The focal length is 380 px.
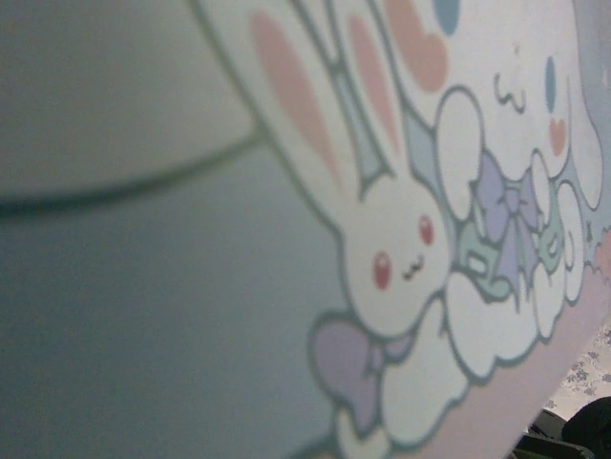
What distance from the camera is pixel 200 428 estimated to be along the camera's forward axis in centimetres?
3.4

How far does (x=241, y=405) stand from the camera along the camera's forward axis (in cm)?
3.6

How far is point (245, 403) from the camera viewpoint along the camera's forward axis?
0.118 feet
